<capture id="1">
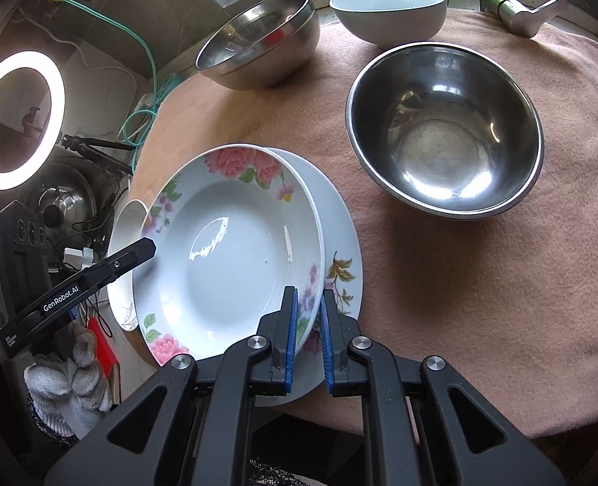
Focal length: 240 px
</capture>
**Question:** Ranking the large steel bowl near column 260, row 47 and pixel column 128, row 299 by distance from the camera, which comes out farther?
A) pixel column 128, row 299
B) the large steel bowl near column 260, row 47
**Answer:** A

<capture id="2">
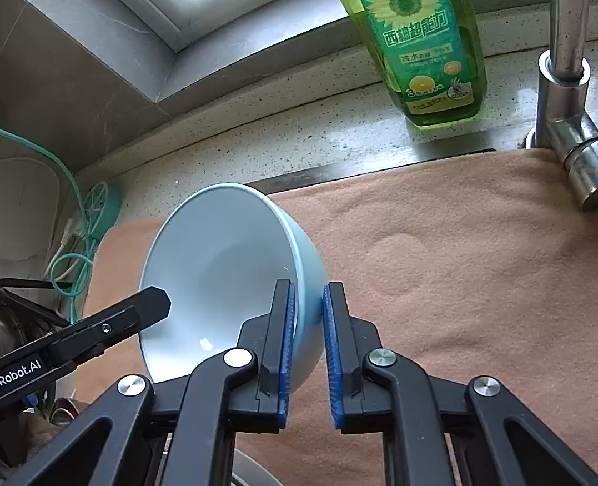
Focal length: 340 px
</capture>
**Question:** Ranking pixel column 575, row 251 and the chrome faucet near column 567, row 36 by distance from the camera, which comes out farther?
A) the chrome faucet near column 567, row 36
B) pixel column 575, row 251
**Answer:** B

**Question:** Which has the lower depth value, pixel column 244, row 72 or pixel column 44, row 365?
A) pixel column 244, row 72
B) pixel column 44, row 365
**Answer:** B

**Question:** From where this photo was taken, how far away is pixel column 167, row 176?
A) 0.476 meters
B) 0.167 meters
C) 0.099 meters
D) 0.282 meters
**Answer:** A

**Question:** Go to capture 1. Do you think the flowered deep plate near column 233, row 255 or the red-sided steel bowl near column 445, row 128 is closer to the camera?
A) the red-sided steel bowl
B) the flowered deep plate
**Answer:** A

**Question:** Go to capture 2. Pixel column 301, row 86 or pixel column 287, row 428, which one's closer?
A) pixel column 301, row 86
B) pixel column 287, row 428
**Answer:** B

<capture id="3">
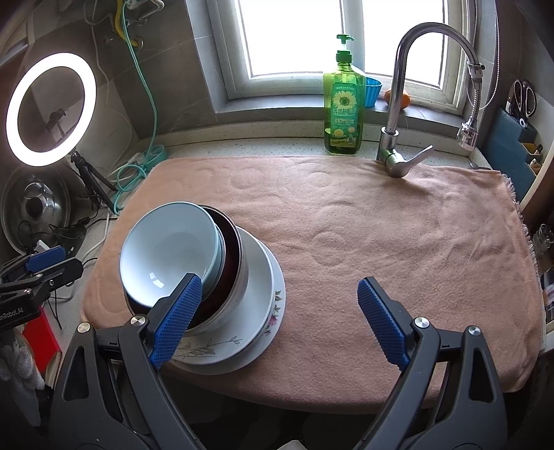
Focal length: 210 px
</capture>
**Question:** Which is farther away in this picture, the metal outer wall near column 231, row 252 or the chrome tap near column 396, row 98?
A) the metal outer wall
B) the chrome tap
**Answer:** B

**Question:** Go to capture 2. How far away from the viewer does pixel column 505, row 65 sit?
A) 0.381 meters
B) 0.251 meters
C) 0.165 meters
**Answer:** B

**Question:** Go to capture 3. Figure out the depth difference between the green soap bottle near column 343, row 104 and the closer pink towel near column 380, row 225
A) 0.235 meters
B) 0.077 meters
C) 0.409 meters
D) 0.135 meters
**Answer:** B

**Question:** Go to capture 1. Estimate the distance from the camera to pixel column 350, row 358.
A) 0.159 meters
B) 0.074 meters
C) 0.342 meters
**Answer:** B

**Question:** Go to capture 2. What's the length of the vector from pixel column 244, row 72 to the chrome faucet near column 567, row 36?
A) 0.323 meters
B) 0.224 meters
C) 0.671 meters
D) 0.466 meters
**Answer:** A

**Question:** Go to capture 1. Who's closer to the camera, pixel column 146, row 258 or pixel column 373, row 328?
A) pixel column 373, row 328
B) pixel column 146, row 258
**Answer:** A

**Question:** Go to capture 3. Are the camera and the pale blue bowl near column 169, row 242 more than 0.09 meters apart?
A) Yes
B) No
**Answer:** A

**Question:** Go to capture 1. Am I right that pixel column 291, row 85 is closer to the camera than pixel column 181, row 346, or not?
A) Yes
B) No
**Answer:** B

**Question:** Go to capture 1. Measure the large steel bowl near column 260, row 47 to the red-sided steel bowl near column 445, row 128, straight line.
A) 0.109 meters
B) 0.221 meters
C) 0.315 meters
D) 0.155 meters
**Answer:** D

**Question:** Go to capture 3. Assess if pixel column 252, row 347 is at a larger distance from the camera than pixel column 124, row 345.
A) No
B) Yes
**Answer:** B

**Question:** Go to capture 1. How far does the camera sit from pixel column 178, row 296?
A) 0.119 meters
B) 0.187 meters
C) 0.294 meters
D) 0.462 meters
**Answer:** B

